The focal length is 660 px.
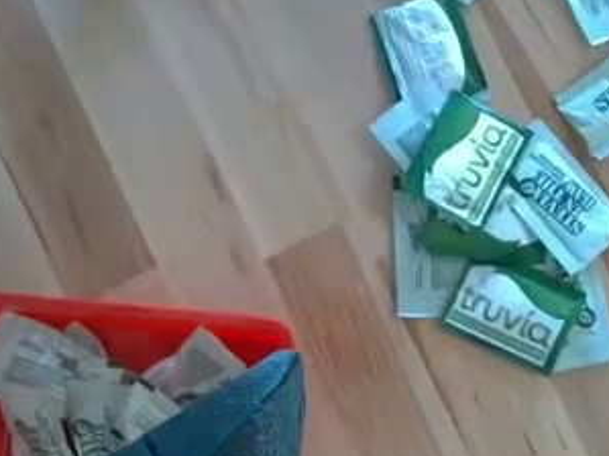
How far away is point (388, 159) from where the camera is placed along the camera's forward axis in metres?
0.292

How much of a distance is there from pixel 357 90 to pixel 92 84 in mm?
121

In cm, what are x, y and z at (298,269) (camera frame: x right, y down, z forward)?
(-0.2, 1.9, 29.6)

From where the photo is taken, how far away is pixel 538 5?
11.16 inches

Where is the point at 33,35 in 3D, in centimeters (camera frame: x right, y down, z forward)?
(-12.1, -8.7, 32.9)

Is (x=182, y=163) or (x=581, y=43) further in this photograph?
(x=182, y=163)

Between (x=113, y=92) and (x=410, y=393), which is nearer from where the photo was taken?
(x=410, y=393)

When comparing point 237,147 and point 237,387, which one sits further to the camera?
point 237,147

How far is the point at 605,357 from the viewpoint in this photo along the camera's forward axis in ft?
0.868

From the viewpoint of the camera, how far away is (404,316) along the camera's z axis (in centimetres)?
28.4

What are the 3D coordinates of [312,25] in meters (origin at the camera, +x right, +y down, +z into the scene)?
(0.005, -0.090, 0.303)

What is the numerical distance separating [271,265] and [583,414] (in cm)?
15.1

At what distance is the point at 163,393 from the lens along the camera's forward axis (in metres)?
0.278

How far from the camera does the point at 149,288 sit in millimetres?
309

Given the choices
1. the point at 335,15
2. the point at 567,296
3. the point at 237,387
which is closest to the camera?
the point at 237,387

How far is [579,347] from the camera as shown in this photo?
267 mm

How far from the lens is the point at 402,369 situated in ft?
0.929

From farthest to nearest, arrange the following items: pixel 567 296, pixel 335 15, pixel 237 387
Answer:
pixel 335 15 > pixel 567 296 > pixel 237 387

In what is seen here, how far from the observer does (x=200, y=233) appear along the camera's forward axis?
306 millimetres

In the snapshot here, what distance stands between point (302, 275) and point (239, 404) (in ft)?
0.686

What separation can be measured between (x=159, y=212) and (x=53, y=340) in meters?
0.070

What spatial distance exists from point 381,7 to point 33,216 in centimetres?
18.4
